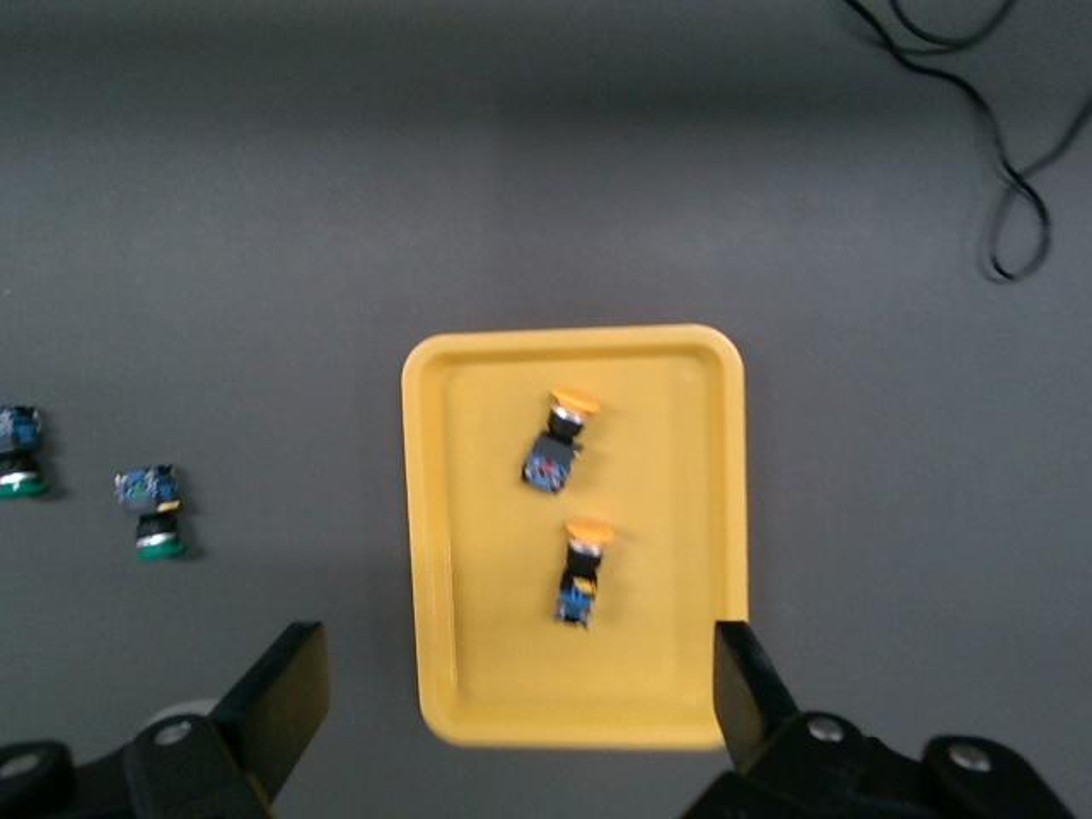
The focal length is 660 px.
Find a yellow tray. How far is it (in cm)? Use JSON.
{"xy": [509, 674], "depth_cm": 56.5}
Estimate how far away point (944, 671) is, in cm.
52.8
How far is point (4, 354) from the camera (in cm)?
59.3
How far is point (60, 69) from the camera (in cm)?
56.9
